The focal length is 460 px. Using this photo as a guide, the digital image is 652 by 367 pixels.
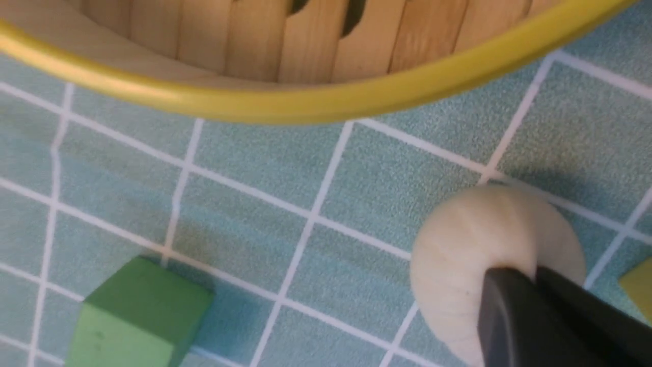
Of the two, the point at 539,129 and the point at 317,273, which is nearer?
the point at 539,129

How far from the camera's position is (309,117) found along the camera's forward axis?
0.090 m

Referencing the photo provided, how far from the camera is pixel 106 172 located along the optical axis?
185 mm

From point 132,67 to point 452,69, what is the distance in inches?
2.69

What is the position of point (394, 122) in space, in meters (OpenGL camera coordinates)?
(0.020, 0.024, -0.160)

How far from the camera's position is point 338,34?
0.393ft

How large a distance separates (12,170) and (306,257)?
12.6 centimetres

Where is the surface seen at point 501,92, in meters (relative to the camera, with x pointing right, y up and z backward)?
(0.055, 0.033, -0.153)

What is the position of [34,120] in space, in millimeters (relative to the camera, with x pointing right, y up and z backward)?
(-117, 28, -180)

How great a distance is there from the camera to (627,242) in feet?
0.522

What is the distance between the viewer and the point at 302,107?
89 mm

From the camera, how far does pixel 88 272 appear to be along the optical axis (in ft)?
0.665

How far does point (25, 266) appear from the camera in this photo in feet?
0.676

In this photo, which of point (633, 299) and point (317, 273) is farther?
point (317, 273)

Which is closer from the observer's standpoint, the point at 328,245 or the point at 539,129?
the point at 539,129

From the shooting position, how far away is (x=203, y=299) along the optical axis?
0.186 m

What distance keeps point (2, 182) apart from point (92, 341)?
8.1 centimetres

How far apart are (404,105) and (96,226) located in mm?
158

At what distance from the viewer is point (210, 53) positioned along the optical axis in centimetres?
12.6

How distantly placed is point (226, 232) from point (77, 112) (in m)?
0.072

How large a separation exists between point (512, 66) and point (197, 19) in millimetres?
83
